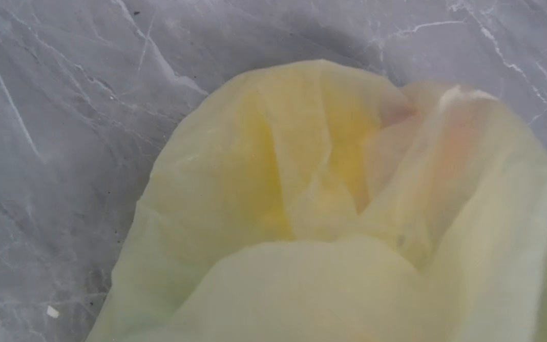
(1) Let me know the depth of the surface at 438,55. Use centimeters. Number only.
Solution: 24.6
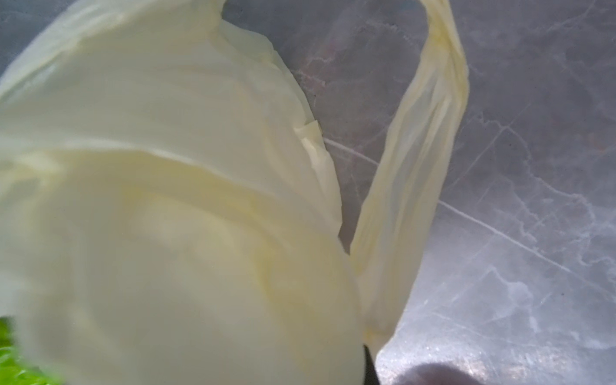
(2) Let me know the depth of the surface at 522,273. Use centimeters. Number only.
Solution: 13.5
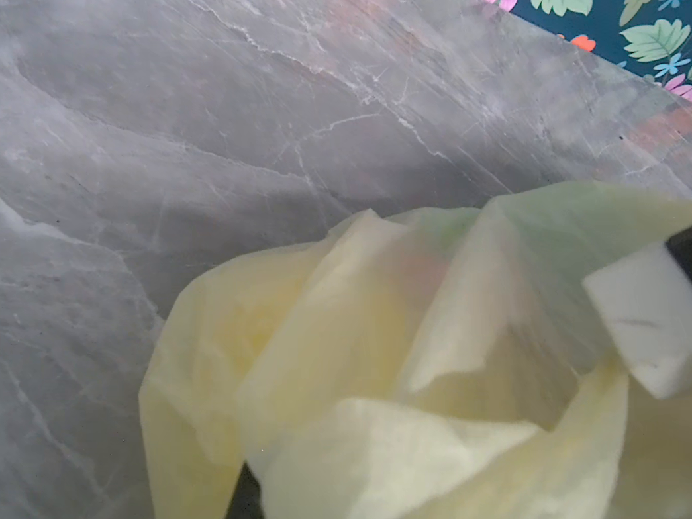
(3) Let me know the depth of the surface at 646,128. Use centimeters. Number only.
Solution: 48.1
